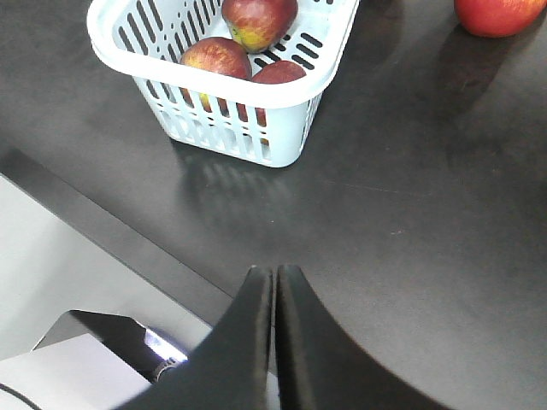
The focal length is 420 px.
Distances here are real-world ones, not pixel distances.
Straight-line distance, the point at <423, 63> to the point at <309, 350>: 48.6 centimetres.
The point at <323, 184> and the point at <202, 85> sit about 16.9 centimetres from each other.
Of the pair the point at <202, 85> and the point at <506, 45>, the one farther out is the point at <506, 45>.
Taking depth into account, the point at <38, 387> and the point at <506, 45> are 76.9 centimetres apart.
